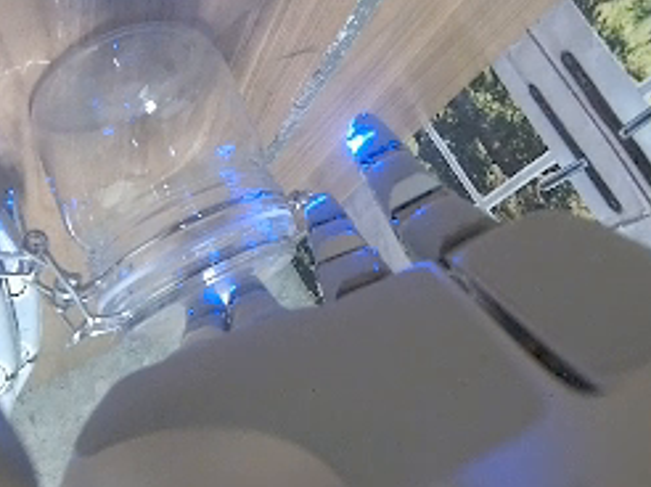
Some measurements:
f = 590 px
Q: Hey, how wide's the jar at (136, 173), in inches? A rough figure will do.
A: Something like 3 inches.
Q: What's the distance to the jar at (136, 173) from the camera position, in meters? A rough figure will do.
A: About 0.18 meters from the camera.
